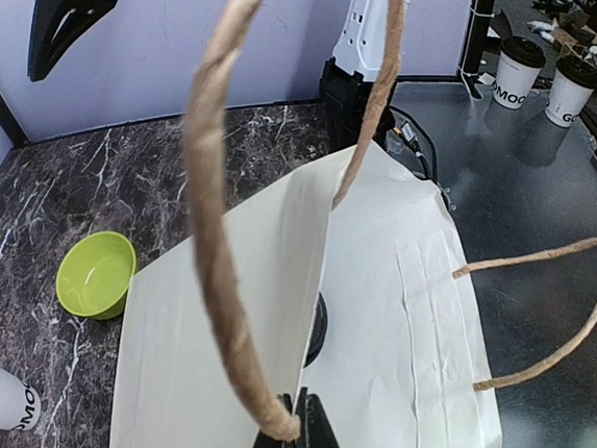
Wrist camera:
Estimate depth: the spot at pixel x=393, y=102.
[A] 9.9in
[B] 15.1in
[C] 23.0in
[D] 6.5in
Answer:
[C] 23.0in
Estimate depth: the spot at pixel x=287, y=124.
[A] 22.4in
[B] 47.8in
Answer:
[A] 22.4in
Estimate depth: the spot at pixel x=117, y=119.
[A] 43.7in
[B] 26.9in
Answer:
[B] 26.9in
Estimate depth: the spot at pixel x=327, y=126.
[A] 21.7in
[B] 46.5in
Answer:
[A] 21.7in
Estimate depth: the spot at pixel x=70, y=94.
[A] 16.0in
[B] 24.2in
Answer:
[B] 24.2in
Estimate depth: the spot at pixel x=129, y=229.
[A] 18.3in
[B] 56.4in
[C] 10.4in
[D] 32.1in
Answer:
[A] 18.3in
